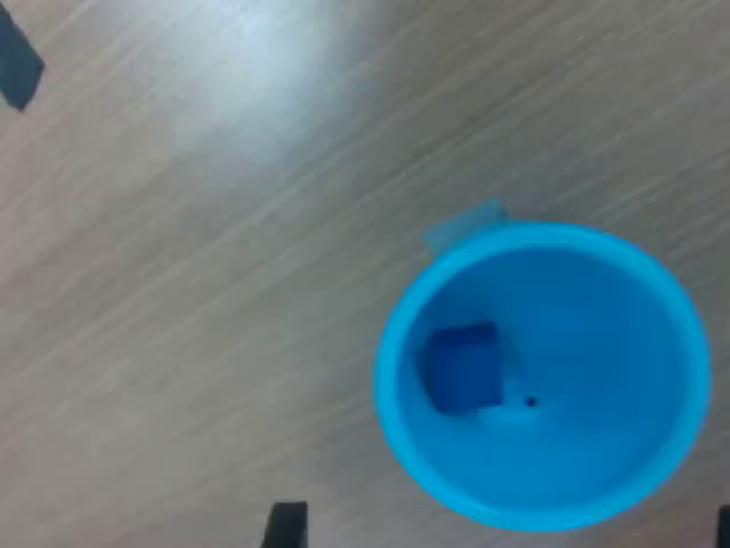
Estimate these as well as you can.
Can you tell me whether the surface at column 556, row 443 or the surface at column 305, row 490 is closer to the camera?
the surface at column 556, row 443
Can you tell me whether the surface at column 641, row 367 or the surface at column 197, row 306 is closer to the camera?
the surface at column 641, row 367
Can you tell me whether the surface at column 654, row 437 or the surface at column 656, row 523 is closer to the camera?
the surface at column 654, row 437
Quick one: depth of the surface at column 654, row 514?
0.30 m
